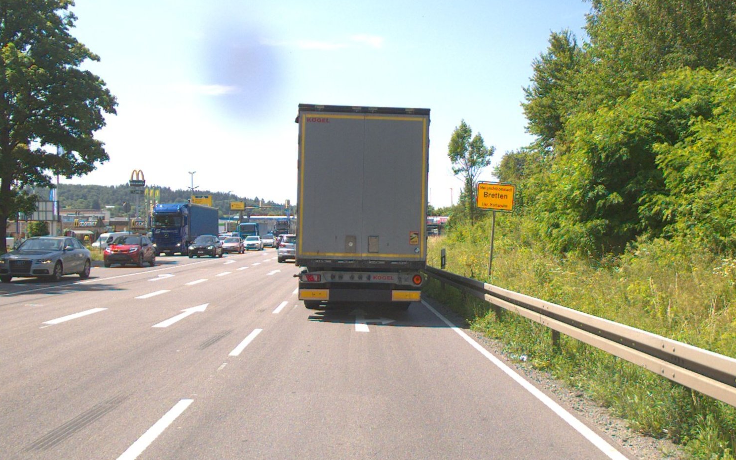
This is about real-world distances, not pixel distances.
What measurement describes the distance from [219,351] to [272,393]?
9.97 ft

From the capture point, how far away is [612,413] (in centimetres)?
740

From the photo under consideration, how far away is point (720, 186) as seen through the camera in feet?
48.9

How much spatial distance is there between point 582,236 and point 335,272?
6.50 m

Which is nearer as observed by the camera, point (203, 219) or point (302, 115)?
point (302, 115)

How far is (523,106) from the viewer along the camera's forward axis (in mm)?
59884

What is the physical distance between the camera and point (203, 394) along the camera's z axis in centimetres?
799

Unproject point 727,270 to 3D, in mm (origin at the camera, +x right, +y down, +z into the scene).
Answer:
(6022, 648, 13231)

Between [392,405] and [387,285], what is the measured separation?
8.36 metres

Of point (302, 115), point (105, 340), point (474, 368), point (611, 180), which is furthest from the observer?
point (611, 180)

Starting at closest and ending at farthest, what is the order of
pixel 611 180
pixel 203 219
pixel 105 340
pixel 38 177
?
pixel 105 340 → pixel 611 180 → pixel 38 177 → pixel 203 219

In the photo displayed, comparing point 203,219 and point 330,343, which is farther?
point 203,219

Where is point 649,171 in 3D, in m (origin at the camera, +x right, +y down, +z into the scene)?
(7.10, -1.42, 20.05)

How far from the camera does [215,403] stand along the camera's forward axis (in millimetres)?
7566

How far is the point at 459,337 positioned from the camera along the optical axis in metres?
13.2

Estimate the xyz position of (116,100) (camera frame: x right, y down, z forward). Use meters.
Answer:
(-15.38, -7.56, 49.48)

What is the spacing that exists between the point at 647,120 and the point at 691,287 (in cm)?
841

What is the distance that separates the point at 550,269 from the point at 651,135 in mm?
4472

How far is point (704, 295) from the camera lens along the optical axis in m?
11.9

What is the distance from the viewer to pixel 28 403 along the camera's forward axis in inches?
295

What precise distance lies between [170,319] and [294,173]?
347 centimetres

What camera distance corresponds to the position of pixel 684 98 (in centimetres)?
2131

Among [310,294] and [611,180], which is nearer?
[310,294]
